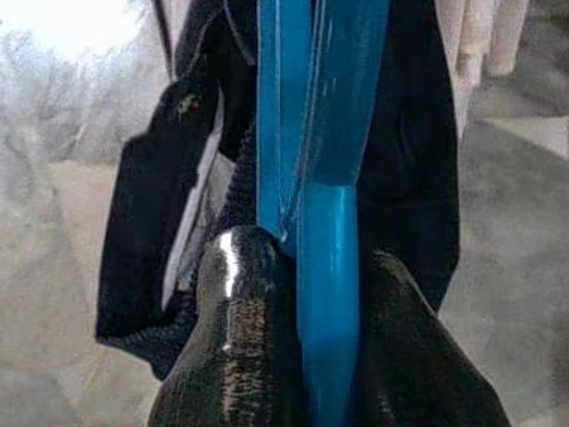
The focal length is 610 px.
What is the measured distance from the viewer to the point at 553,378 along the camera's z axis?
85.1 centimetres

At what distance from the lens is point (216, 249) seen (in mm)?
84

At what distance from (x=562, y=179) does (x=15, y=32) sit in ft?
3.910

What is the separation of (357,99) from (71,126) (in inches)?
46.90

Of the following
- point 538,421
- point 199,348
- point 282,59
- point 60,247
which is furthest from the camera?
point 60,247

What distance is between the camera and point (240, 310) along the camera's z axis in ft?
0.225

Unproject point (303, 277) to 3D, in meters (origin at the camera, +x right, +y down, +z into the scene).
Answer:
(0.002, 0.007, 0.070)

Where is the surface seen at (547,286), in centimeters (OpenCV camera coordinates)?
(39.2, 11.0, 92.5)

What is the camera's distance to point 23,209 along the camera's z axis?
1044 mm

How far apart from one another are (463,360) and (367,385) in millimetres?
11

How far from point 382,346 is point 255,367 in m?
0.014

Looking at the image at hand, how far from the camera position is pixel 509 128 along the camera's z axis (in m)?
1.117

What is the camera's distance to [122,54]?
1.307 meters

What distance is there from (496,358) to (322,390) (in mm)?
877

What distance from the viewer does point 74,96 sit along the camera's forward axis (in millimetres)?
1225

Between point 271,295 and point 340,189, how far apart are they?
0.050 ft

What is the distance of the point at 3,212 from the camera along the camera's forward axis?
1043 millimetres

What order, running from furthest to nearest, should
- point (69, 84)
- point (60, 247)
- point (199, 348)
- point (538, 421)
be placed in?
point (69, 84) > point (60, 247) > point (538, 421) > point (199, 348)

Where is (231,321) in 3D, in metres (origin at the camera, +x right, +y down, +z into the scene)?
(-0.006, 0.012, 0.067)

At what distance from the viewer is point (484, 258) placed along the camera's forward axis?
3.145ft

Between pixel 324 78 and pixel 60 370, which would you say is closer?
pixel 324 78

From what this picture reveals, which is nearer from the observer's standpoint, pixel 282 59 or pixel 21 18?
pixel 282 59

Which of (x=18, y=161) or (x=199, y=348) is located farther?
(x=18, y=161)
